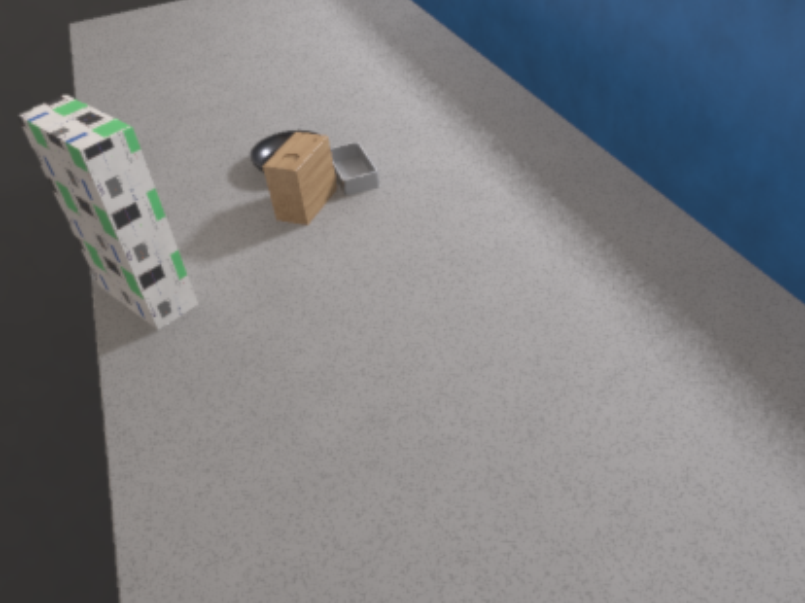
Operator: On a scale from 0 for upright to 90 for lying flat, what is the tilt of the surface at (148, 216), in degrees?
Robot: 0
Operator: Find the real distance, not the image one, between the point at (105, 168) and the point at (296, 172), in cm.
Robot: 24.1
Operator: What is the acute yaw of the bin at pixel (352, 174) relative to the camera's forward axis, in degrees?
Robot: 15
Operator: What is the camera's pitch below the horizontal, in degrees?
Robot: 41
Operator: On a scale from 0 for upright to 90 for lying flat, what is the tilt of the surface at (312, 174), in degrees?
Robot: 0
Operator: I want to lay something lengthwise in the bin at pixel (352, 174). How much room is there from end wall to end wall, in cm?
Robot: 8.5
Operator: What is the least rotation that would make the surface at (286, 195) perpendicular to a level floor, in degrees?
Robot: 0
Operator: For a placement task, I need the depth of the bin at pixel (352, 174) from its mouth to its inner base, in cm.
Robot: 2.1
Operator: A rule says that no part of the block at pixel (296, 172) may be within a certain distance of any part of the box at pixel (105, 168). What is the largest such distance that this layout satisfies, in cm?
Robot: 15.8
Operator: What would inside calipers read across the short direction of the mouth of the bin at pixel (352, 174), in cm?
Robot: 4.3
